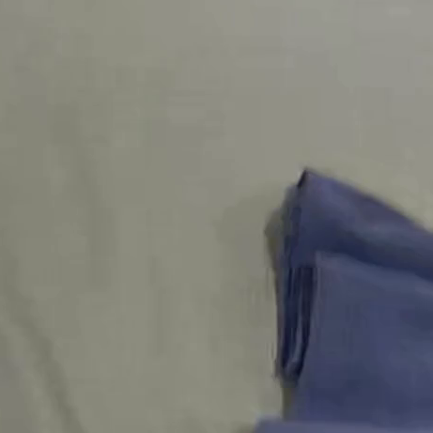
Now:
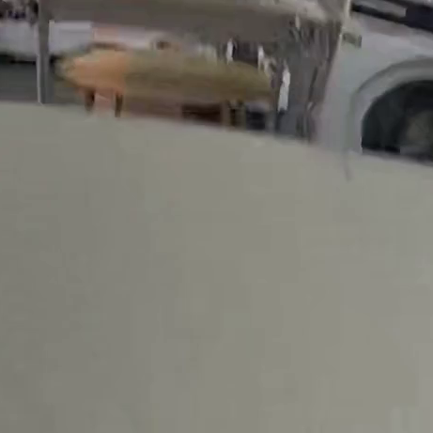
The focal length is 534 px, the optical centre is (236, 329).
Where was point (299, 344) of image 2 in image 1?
[291, 64]
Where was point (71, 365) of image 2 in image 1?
out of view
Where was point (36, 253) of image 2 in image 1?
out of view
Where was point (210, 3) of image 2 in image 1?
out of view
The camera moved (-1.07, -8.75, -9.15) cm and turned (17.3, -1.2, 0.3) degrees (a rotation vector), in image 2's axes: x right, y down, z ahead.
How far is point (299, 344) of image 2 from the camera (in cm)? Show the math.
Match in image 1: (291, 64)
Lens distortion: too large to triangulate
Estimated depth ≈ 47.0 cm
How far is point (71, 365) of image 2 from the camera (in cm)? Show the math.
Match in image 1: out of view, so can't triangulate
Estimated depth ≈ 40.2 cm
